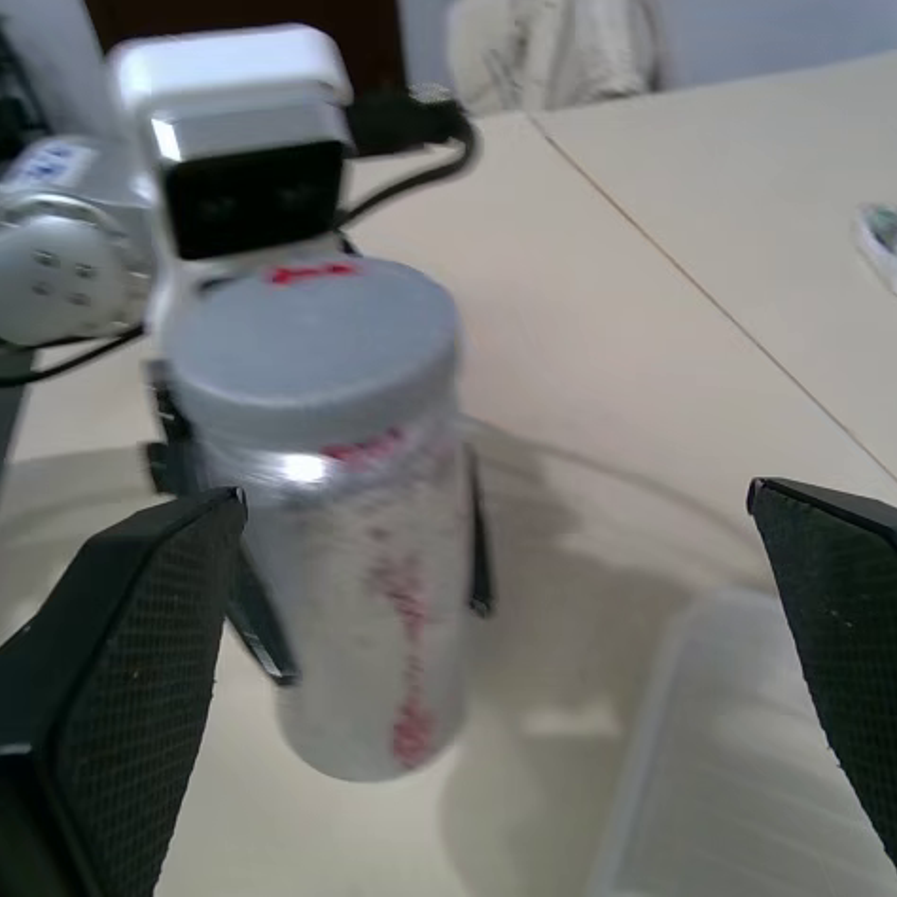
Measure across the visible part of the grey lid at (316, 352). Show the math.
True size ≈ 5.0 cm
Opposite edges: (173, 382), (459, 323)
Size in the image = √((459 − 173)² + (382 − 323)²) = 292 px
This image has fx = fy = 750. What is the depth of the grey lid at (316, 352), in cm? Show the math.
Distance from the camera = focal length × true size / size in the image = 750 × 5.0 / 292 = 12.8 cm
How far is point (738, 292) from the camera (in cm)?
45.0
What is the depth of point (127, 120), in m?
0.155
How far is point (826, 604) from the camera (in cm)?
8.4
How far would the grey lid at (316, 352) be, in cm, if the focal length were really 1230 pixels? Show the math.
Distance from the camera = focal length × true size / size in the image = 1230 × 5.0 / 292 = 21.1 cm
